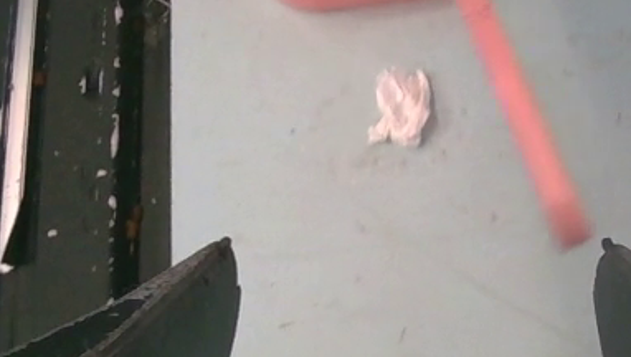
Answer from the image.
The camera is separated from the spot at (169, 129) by 40.5 cm.
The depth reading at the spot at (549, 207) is 35.6 cm.
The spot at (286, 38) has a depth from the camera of 40.9 cm.
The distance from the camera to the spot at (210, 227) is 38.3 cm.
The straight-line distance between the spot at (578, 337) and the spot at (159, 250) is 21.9 cm.
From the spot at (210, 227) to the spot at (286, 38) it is 11.4 cm.
